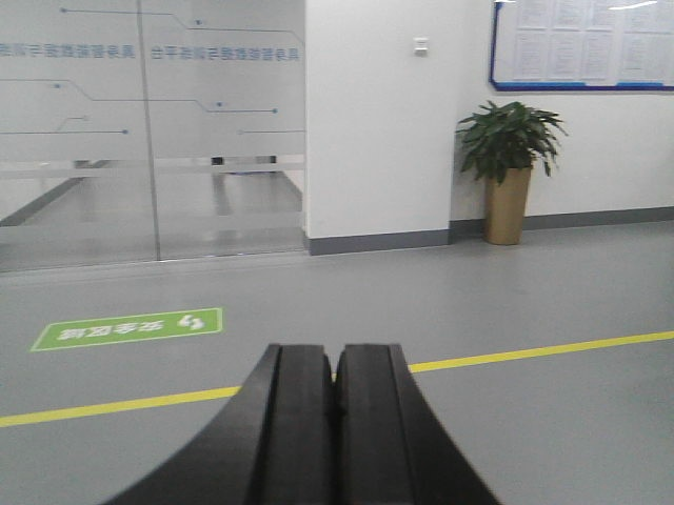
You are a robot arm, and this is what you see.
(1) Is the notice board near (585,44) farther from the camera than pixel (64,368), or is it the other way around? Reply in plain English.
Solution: Out of the notice board near (585,44) and pixel (64,368), the one further from the camera is the notice board near (585,44).
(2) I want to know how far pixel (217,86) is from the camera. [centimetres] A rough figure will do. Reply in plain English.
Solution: Pixel (217,86) sits 302 cm from the camera.
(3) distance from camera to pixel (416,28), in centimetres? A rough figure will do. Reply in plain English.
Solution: Relative to the camera, pixel (416,28) sits at a depth of 313 cm.
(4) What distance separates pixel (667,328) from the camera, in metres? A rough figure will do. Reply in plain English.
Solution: In this image, the depth of pixel (667,328) is roughly 2.29 m.
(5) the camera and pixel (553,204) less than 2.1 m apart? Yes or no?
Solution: no
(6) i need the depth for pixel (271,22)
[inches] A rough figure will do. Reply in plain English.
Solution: Pixel (271,22) appears at a camera distance of 118 in.
